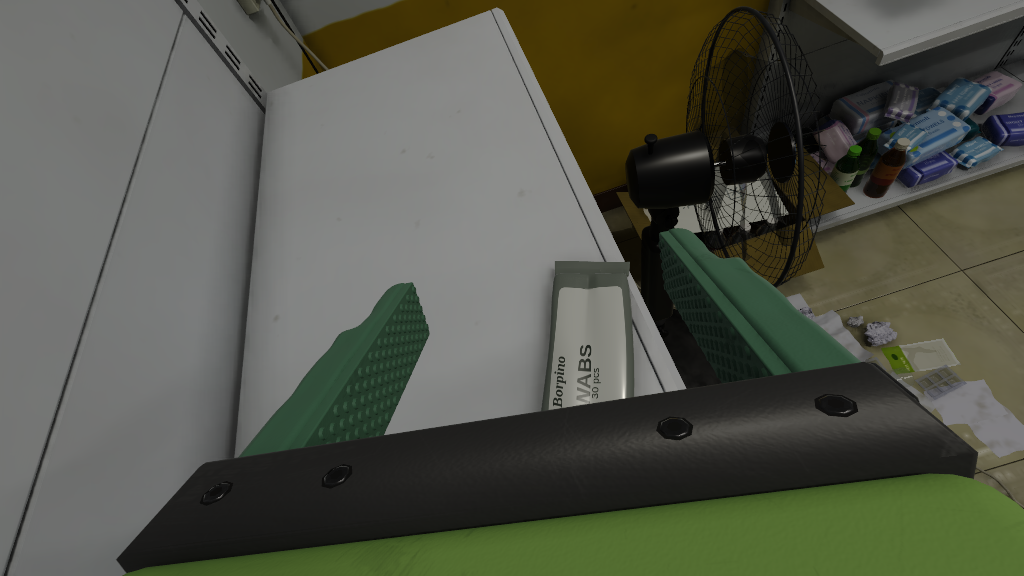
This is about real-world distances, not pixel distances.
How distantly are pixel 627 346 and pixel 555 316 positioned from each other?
0.161 feet

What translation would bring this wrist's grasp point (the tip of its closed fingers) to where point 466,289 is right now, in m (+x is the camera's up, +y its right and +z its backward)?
(-0.002, -0.043, -0.163)

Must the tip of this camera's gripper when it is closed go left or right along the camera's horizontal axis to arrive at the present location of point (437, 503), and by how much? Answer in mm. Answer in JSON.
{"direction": "left", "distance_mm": 20}

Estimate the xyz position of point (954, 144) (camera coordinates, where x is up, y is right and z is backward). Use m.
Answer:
(0.438, 1.352, -1.453)

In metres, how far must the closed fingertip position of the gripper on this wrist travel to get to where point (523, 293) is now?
0.15

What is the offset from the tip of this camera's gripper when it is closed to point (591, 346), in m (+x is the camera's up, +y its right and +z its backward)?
(-0.036, 0.038, -0.103)

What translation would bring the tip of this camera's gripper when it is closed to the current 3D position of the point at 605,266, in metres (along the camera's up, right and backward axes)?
(0.014, 0.054, -0.139)

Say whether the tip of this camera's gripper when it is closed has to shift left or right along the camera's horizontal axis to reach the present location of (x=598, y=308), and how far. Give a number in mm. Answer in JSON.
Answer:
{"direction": "right", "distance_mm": 45}

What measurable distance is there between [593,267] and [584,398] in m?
0.10

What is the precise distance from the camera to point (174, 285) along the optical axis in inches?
12.80

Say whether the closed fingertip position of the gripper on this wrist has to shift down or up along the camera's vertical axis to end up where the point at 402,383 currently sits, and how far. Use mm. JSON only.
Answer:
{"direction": "down", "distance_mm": 33}

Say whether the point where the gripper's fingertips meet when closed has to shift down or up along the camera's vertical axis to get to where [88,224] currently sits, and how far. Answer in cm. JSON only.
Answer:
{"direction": "up", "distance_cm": 3.6}

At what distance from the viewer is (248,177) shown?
467mm

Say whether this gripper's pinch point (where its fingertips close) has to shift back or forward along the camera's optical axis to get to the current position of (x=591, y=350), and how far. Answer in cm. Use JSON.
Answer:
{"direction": "forward", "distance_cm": 10.1}

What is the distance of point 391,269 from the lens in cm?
37.5

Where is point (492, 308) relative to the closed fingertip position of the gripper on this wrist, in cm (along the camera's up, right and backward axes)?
(-1.5, -2.4, -14.9)

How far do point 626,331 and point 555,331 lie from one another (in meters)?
0.04

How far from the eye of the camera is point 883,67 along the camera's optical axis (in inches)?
60.31

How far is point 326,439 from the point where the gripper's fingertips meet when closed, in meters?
0.10

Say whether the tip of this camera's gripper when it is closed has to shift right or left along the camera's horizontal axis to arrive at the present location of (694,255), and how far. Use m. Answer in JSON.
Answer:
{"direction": "right", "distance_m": 0.046}
